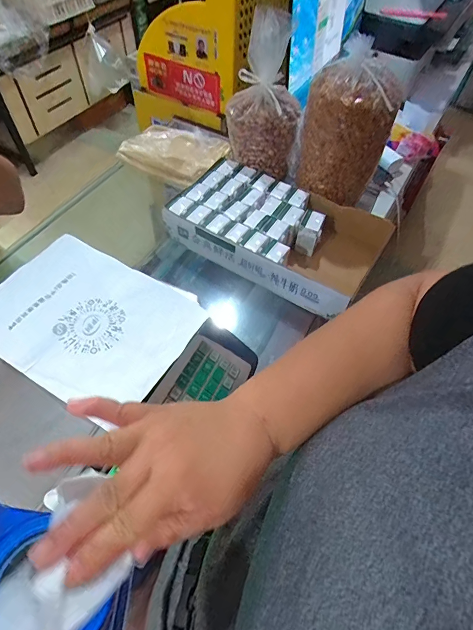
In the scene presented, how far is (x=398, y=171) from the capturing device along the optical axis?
4.046ft

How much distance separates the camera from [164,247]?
39.62 inches

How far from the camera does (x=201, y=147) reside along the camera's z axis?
0.907 metres

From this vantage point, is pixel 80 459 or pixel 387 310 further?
pixel 387 310

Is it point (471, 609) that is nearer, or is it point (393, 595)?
point (471, 609)

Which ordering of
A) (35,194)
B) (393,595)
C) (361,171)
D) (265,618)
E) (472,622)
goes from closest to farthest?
1. (472,622)
2. (393,595)
3. (265,618)
4. (361,171)
5. (35,194)

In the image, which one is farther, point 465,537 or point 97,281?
point 97,281

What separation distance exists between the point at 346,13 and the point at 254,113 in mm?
459

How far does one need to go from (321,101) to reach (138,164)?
43.7 centimetres

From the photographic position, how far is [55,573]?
21.3 cm

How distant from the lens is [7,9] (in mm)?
1807

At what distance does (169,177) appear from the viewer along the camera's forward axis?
2.824 feet

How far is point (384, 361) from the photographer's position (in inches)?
12.62

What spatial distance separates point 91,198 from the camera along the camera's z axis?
953 mm

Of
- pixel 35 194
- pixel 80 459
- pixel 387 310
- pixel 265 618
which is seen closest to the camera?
pixel 265 618

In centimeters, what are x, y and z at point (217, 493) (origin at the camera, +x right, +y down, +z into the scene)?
(-1.3, 11.9, 24.7)

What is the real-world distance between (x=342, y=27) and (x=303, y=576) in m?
1.151

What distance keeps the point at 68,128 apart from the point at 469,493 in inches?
108.17

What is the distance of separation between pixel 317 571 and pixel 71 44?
8.448 feet

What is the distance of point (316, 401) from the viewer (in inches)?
12.16

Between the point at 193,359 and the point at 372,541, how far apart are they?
369 millimetres

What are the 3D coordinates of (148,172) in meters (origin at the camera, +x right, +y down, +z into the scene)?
(-0.206, -0.335, 0.874)

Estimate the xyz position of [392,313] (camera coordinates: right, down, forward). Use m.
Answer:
(0.140, -0.001, 0.336)
